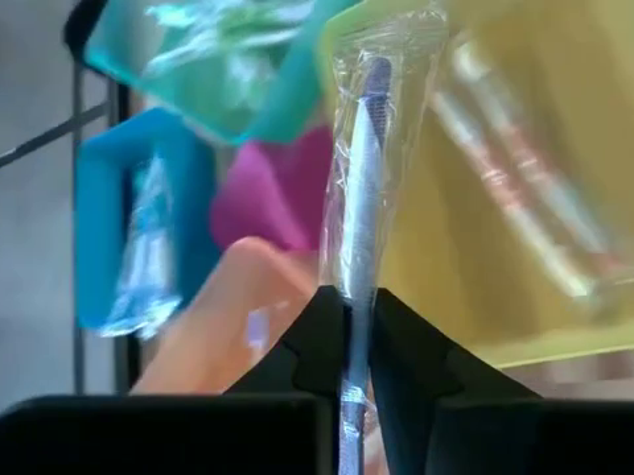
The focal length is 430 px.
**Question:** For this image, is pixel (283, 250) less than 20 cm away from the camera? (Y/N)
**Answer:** N

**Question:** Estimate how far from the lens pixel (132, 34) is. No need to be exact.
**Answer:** ~45 cm

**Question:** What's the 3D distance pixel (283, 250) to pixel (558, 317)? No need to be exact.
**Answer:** ~19 cm

